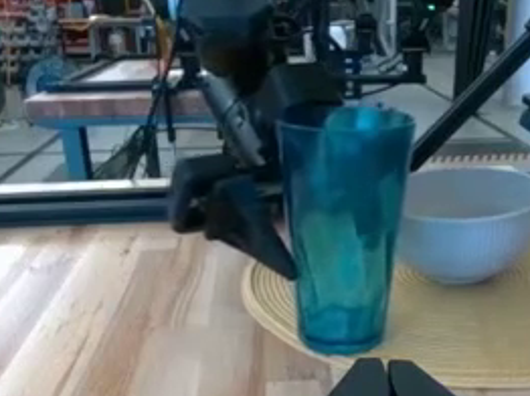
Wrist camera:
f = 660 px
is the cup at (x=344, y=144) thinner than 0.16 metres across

Yep

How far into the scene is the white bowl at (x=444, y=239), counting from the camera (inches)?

Around 20.7 inches

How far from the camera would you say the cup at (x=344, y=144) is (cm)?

Around 40.8 centimetres

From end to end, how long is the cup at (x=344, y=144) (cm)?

Around 17.3 centimetres

